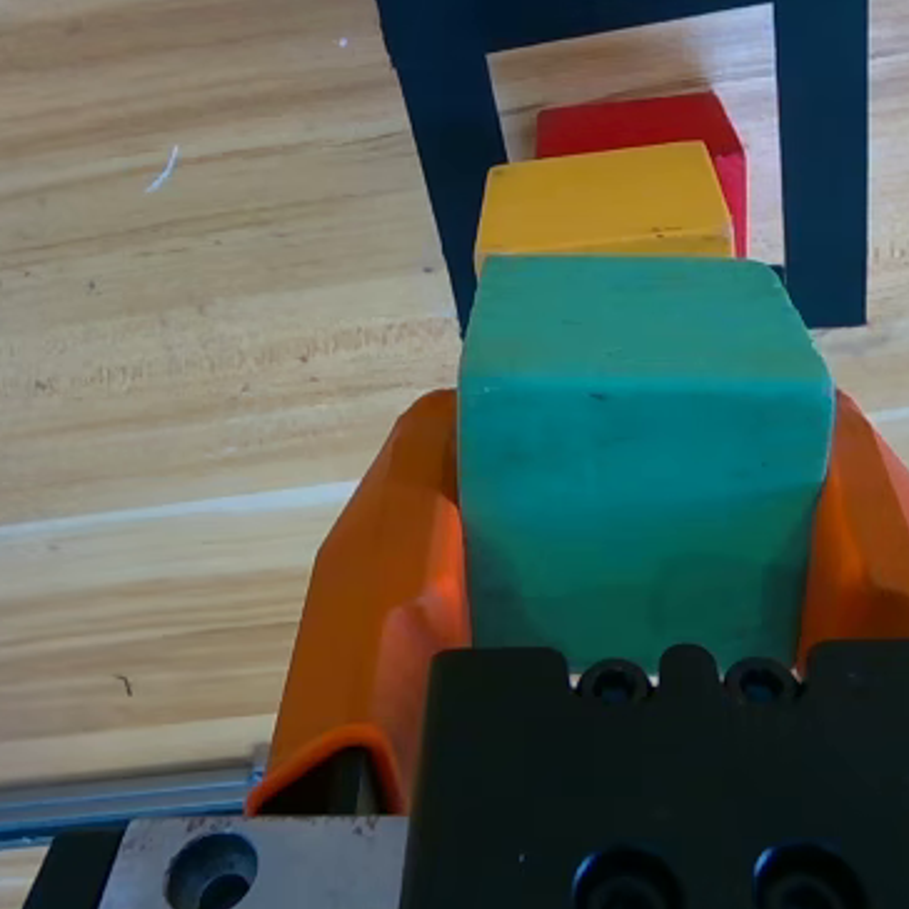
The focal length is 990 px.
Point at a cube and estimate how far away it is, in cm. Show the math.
Position in the image: (635, 445)
Endpoints: (458, 463), (827, 463)
Span in the image = 827 - 458 = 369 px
Actual span ≈ 4.1 cm
Distance = focal length × actual span / span in the image = 990 × 4.1 / 369 = 11.0 cm
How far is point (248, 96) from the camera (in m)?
0.22
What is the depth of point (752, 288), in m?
0.12
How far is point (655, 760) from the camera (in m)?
0.07
